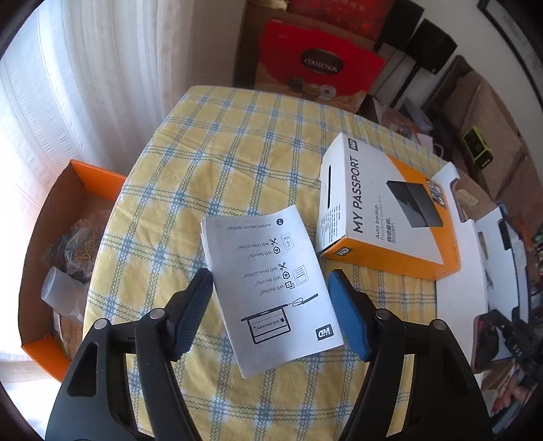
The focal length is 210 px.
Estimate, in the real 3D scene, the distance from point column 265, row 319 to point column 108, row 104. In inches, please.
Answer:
13.8 inches.
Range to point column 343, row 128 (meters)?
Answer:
0.238 meters.
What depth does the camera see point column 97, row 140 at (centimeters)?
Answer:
25.1 centimeters.
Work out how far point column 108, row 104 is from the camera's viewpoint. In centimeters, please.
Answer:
21.1 centimeters.
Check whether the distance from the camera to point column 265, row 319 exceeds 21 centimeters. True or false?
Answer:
False.
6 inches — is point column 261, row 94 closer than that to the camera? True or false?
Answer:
False.
